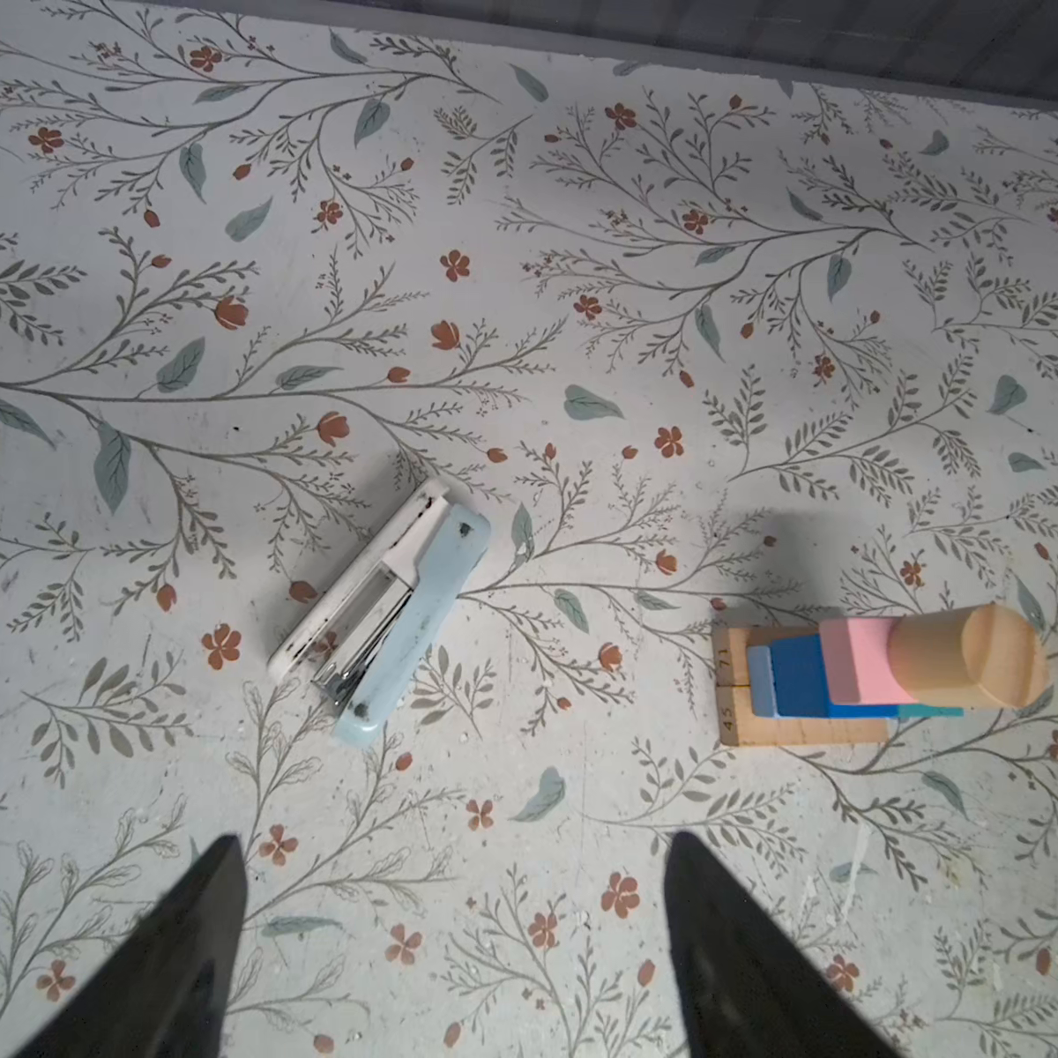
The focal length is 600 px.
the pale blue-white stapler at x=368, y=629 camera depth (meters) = 0.238
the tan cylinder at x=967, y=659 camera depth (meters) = 0.187
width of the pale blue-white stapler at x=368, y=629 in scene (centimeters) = 4.5
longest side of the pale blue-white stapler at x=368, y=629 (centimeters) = 9.2
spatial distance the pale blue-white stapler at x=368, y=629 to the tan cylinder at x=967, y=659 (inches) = 8.0
